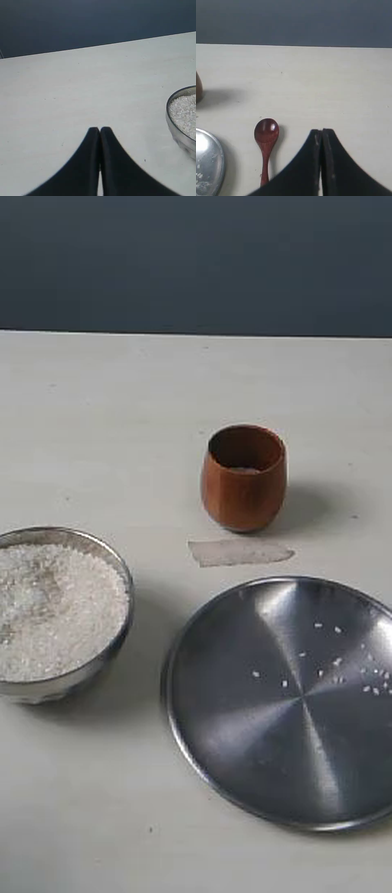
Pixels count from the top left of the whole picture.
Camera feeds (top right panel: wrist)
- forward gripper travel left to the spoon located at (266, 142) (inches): 7
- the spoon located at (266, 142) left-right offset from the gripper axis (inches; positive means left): 3
